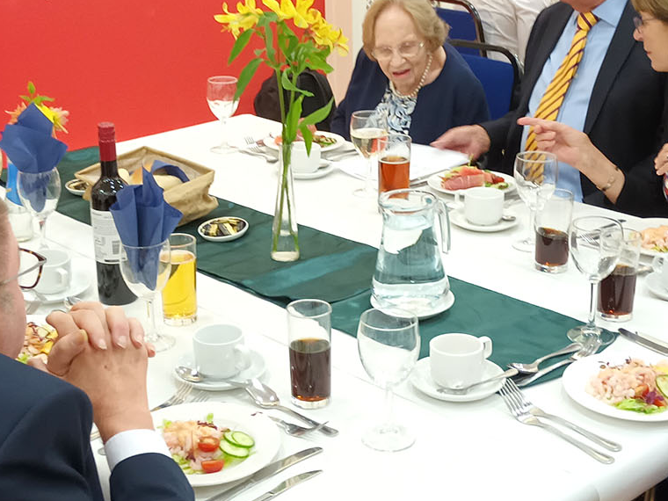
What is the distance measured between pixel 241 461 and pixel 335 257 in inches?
32.7

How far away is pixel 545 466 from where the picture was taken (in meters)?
1.51

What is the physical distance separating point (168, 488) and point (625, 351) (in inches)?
33.9

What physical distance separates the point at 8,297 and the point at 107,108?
148 inches

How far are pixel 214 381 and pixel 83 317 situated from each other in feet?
1.07

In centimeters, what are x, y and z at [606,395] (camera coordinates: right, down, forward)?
(41, 22, 165)

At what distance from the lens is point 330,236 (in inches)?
94.4

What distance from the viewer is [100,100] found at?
16.1 ft

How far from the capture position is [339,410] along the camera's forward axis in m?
1.67

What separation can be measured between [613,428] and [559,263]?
0.61m

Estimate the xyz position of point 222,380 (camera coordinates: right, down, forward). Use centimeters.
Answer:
(-18, 21, 174)

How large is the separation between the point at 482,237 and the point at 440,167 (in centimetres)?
51

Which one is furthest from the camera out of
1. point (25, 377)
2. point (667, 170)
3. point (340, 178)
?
point (340, 178)

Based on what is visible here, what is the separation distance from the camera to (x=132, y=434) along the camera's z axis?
1390 millimetres

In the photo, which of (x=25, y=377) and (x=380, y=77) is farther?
(x=380, y=77)

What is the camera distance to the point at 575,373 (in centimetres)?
172

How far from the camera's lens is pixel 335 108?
3.67 metres

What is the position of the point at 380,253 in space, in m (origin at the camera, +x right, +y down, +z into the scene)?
(0.09, 0.01, 2.14)

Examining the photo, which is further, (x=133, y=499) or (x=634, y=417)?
(x=634, y=417)

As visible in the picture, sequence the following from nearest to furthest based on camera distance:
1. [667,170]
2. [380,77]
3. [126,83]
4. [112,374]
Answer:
[112,374] < [667,170] < [380,77] < [126,83]

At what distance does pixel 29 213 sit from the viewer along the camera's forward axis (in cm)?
237

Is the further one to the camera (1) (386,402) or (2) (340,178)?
(2) (340,178)

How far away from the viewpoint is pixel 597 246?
182 centimetres
